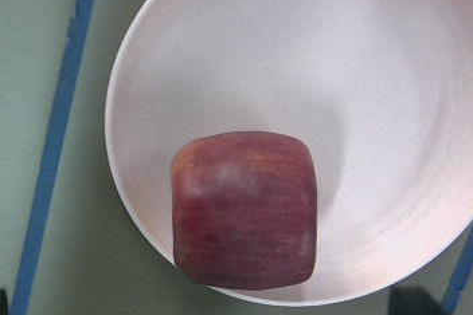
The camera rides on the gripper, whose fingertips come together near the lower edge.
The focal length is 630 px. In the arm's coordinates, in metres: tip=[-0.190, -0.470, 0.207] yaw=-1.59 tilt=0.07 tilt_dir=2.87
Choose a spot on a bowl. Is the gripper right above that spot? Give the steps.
Bowl: at (325, 27)
Going straight down, the gripper lands at: (187, 162)
Offset right in the image: about 0.070 m
Offset up in the image: about 0.054 m
Image right, in the arm's axes = (cos(yaw), sin(yaw)) = (cos(-1.59), sin(-1.59)) = (-0.019, -1.000)
Image up, in the arm's axes = (-sin(yaw), cos(yaw)) = (1.000, -0.019)
Move = offset right * image right + offset up * image up = 0.070 * (-0.019, -1.000) + 0.054 * (1.000, -0.019) = (0.053, -0.071) m
Target = tip + move = (-0.190, -0.470) + (0.053, -0.071) = (-0.137, -0.541) m
Length of the move = sqrt(0.053^2 + (-0.071)^2) = 0.089 m
Lined up (within 0.02 m)? 0.089 >= 0.02, so no
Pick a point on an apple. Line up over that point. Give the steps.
Apple: at (242, 182)
Going straight down, the gripper lands at: (187, 162)
Offset right in the image: about 0.023 m
Offset up in the image: about -0.005 m
Image right, in the arm's axes = (cos(yaw), sin(yaw)) = (cos(-1.59), sin(-1.59)) = (-0.019, -1.000)
Image up, in the arm's axes = (-sin(yaw), cos(yaw)) = (1.000, -0.019)
Move = offset right * image right + offset up * image up = 0.023 * (-0.019, -1.000) + (-0.005) * (1.000, -0.019) = (-0.005, -0.023) m
Target = tip + move = (-0.190, -0.470) + (-0.005, -0.023) = (-0.195, -0.493) m
Length of the move = sqrt((-0.005)^2 + (-0.023)^2) = 0.024 m
Lined up before the move (within 0.02 m)? 0.024 >= 0.02, so no
